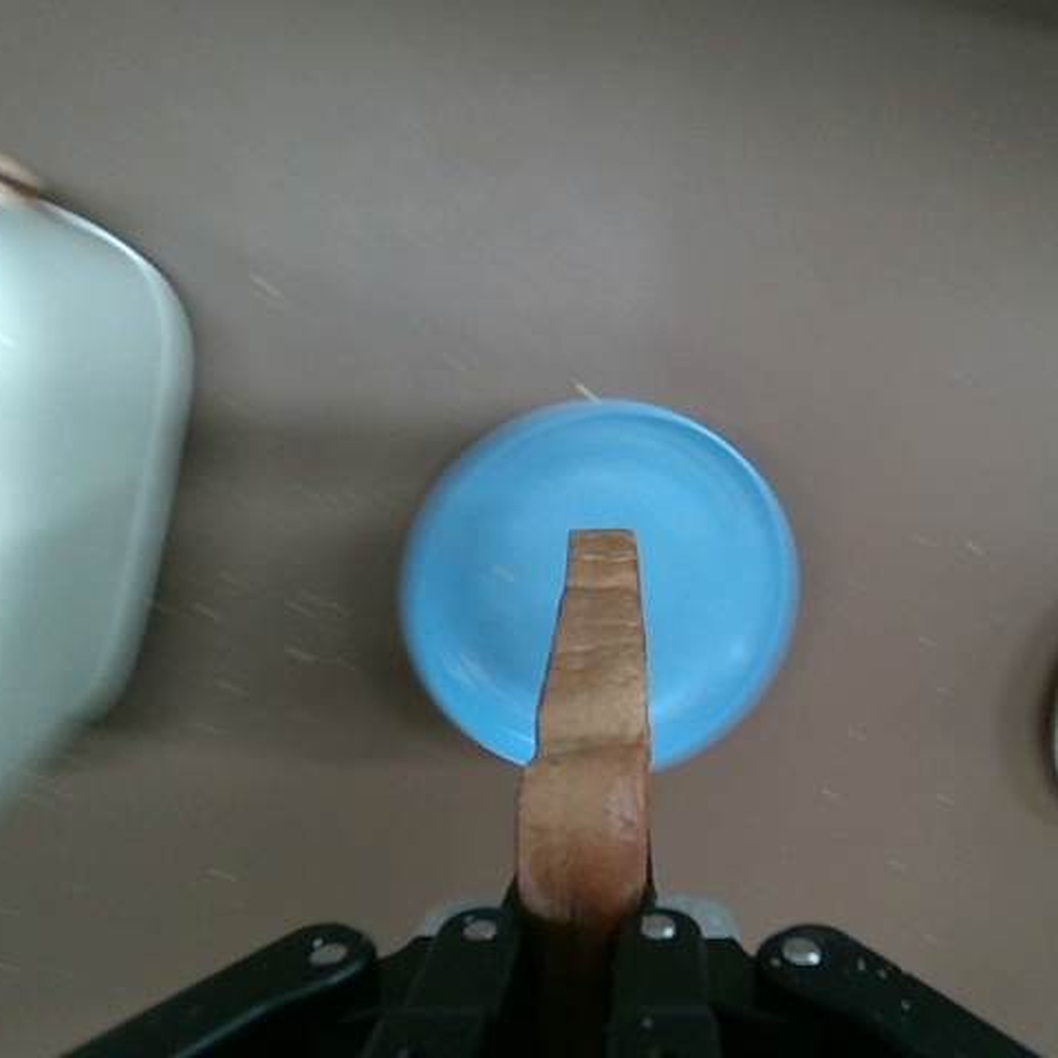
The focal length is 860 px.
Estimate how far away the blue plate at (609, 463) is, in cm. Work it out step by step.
Real size ≈ 20.2 cm
Opposite edges: (402, 576), (796, 588)
Size in pixels = √((796 − 402)² + (588 − 576)²) = 394 px
Distance = focal length × real size ÷ size in pixels = 860 × 20.2 ÷ 394 = 44.1 cm
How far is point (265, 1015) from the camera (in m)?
0.098
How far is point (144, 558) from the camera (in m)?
0.388
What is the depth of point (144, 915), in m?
0.437
